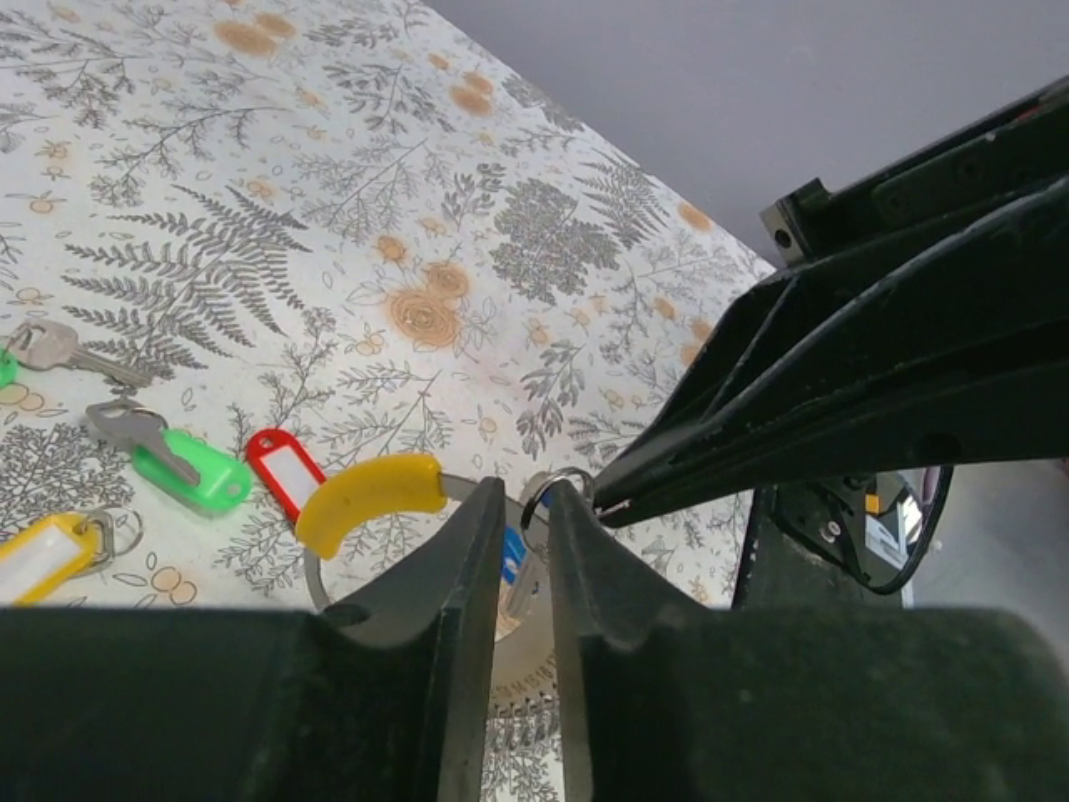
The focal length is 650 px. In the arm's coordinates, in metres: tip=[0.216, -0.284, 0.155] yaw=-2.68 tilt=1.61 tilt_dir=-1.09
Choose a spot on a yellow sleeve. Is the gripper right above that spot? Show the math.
Yellow sleeve: at (368, 500)
Going straight down, the gripper lands at: (349, 686)
Offset right in the image ~ -0.027 m, after correcting for the viewing angle (in raw pixels, the point is right of the landing spot)
Offset up in the image ~ 0.013 m
Image right, in the arm's axes = (cos(yaw), sin(yaw)) = (cos(-2.68), sin(-2.68)) = (-0.895, -0.445)
Image up, in the arm's axes = (-sin(yaw), cos(yaw)) = (0.445, -0.895)
Move = offset right * image right + offset up * image up = -0.027 * (-0.895, -0.445) + 0.013 * (0.445, -0.895) = (0.030, 0.000) m
Target = tip + move = (0.216, -0.284) + (0.030, 0.000) = (0.246, -0.284) m
Distance to move = sqrt(0.030**2 + 0.000**2) = 0.030 m
Lined up (within 0.02 m)? 0.030 >= 0.02, so no
